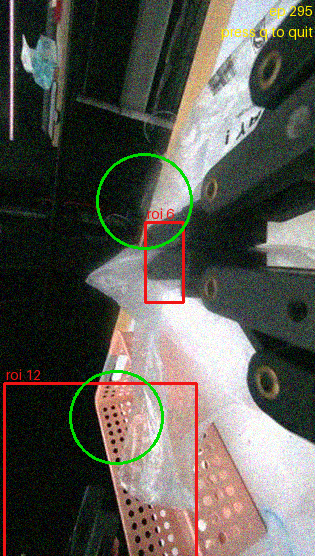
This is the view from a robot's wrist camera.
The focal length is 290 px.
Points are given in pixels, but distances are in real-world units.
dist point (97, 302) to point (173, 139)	47.2 inches
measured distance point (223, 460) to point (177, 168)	15.1 inches
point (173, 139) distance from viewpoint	18.5 inches
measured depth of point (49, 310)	54.1 inches
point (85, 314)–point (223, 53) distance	50.8 inches
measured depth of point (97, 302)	61.4 inches
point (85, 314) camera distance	57.6 inches
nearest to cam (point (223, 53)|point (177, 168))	Point (223, 53)
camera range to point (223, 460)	12.6 inches
